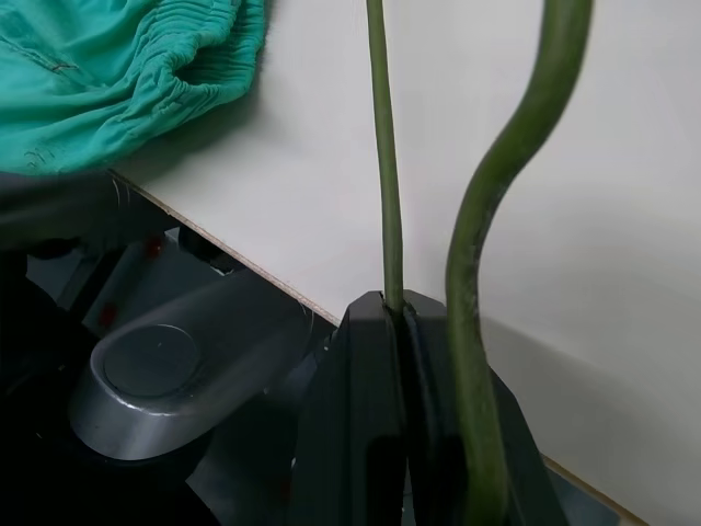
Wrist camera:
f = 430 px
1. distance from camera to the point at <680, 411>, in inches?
4.0 inches
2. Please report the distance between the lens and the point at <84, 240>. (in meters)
0.393 meters
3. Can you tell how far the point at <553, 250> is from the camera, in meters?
0.114 meters
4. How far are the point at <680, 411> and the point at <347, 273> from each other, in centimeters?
9.1 centimeters
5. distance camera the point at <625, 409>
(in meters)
0.104 meters
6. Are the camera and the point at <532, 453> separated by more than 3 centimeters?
yes
